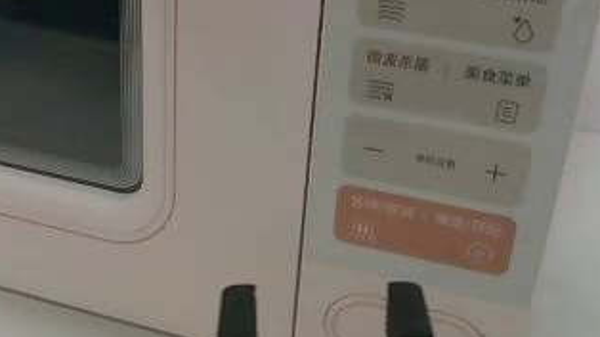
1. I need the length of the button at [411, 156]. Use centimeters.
Somewhere around 5.8 centimeters.
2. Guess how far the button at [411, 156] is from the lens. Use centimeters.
The button at [411, 156] sits about 24.1 centimeters away.
